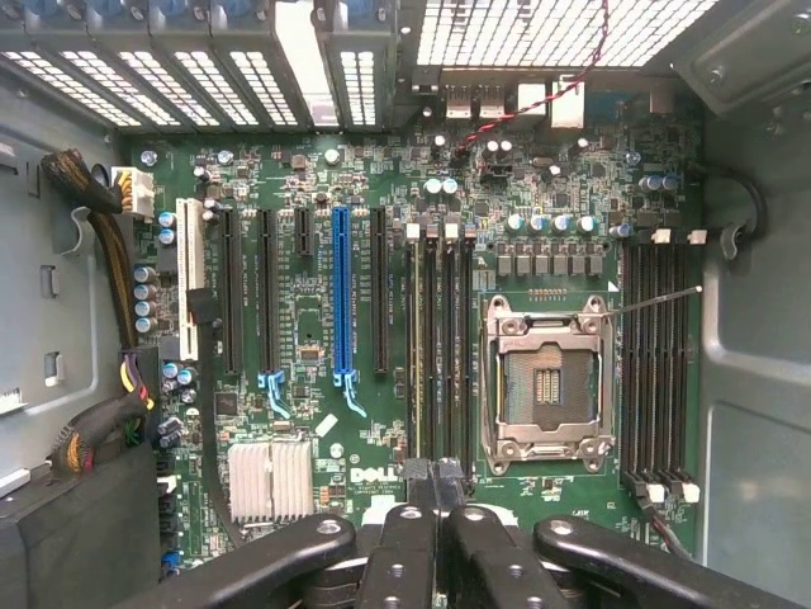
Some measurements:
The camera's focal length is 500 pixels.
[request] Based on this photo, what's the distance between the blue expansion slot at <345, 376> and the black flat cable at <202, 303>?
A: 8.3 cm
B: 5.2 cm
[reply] A
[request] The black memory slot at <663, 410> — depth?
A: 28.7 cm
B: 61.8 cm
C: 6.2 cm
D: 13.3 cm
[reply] A
